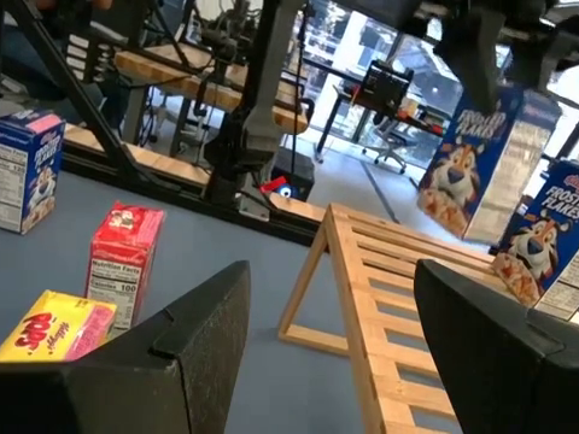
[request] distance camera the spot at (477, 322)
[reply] 74 millimeters
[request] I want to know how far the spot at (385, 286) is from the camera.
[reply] 292 millimeters
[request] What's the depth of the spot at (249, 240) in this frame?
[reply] 613 millimeters
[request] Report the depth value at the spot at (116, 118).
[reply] 1758 millimeters
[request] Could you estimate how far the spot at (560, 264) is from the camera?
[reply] 312 millimeters
